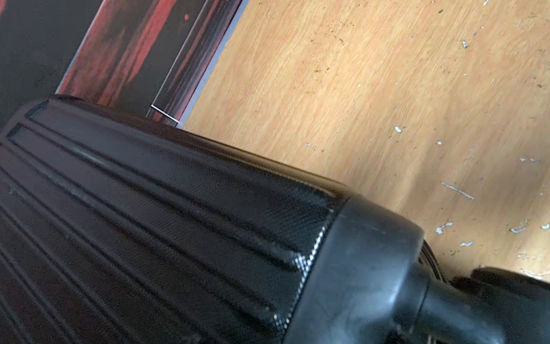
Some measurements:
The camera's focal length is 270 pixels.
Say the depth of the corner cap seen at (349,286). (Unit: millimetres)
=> 79 mm or so.
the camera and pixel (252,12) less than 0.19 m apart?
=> no
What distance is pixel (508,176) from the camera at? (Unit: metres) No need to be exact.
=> That's 0.25 m.
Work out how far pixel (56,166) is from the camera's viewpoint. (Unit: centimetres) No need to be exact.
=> I'd estimate 17 cm.
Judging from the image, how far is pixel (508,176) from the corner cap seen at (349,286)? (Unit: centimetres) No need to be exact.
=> Straight line: 26 cm.
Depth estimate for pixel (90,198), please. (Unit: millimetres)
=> Somewhere near 144 mm.
